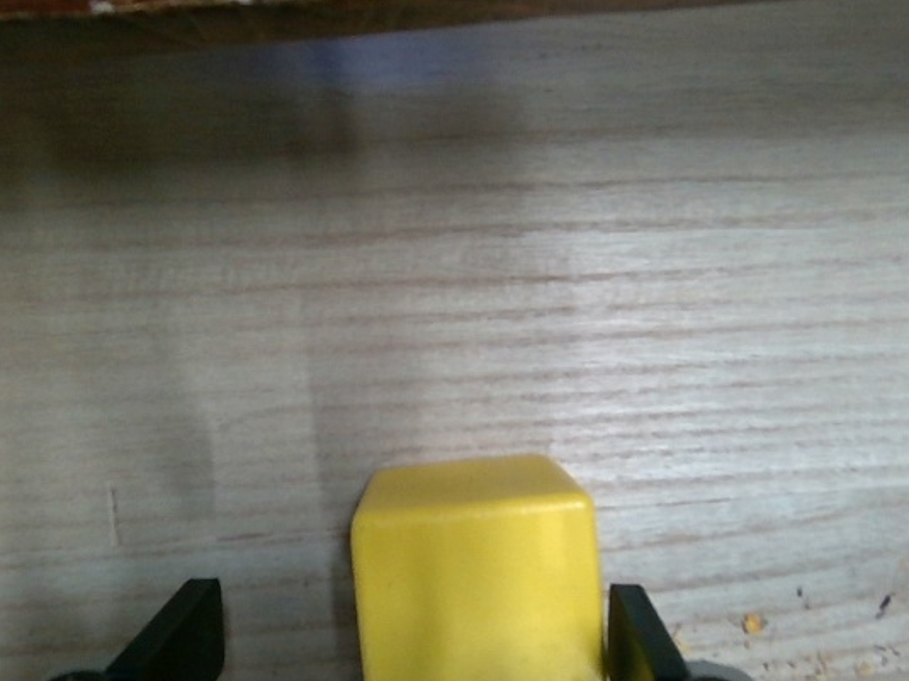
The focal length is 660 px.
Is the block on the gripper's right or left side?
Options: right | left
right
